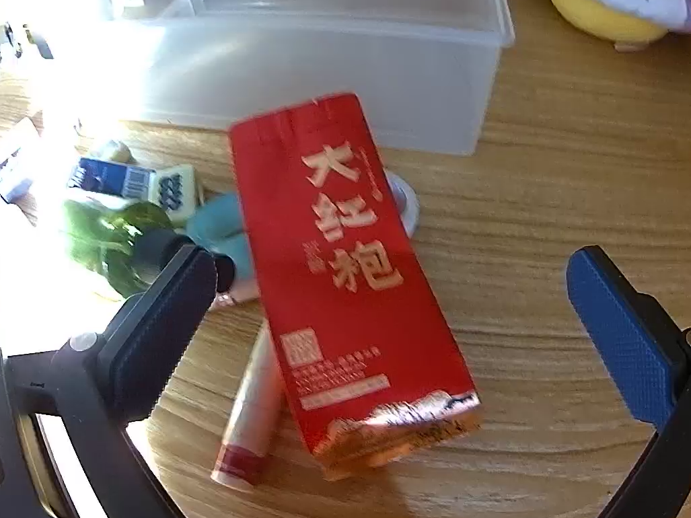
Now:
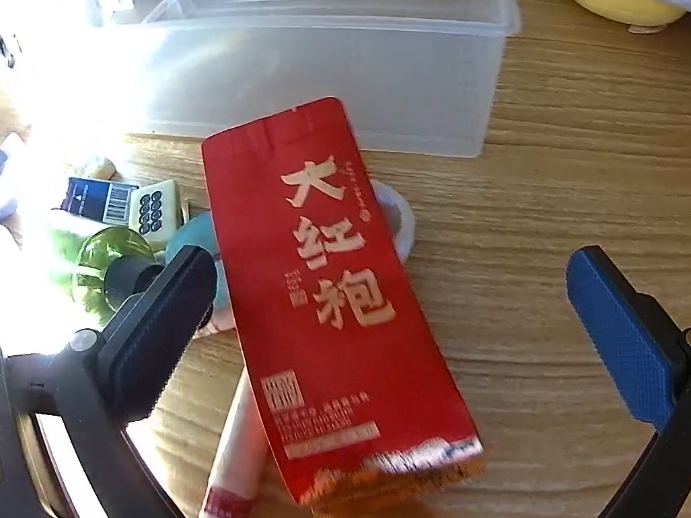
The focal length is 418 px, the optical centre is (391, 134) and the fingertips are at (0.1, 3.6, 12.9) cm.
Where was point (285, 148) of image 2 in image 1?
[306, 134]
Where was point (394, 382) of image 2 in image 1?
[402, 340]
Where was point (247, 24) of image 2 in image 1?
[259, 25]
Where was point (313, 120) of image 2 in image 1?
[332, 111]
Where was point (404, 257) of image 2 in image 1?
[410, 233]
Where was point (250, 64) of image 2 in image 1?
[262, 62]
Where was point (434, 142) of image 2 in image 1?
[431, 140]
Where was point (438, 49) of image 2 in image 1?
[438, 55]
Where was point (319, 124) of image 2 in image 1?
[336, 114]
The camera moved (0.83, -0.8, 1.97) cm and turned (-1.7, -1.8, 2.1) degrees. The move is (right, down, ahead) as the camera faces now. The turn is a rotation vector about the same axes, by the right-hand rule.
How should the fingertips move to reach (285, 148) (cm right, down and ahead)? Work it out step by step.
In image 1: (306, 134)
Lens distortion: small
Corrected for the turn = (306, 134) rotated by (1.7, 1.8, -2.1) degrees = (319, 124)
Disparity in x = 319 - 285 = 34 px
Pixels from centre = 319 - 391 = -72 px
Depth = (focal length · move right - pixels from centre · move ahead) / disparity = (418 · 0.83 - (-72) · 1.97) / 34 = (346.94 - (-141.84)) / 34 = 488.78 / 34 = 14.4 cm
Right of the camera = (x - centre x) · depth / focal length = (285 - 391) · 14.4 / 418 = -3.7 cm
Down from the camera = (y - centre y) · depth / focal length = (148 - 134) · 14.4 / 418 = 0.5 cm
Offset = (right, down, depth) - fingertips = (-3.7, 0.5, 14.4) - (0.1, 3.6, 12.9) = (-3.8, -3.1, 1.5) cm
Between the fingers? no
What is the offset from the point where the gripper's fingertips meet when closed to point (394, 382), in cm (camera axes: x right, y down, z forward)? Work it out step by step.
In image 1: (402, 340)
Lens distortion: too large to triangulate
Depth by eye ≈ 9.7 cm
Right of the camera ≈ 0.1 cm
Down from the camera ≈ 6.6 cm
Offset = (right, down, depth) - fingertips = (0.1, 6.6, 9.7) - (0.1, 3.6, 12.9) = (0.0, 3.0, -3.2) cm
Between the fingers? no
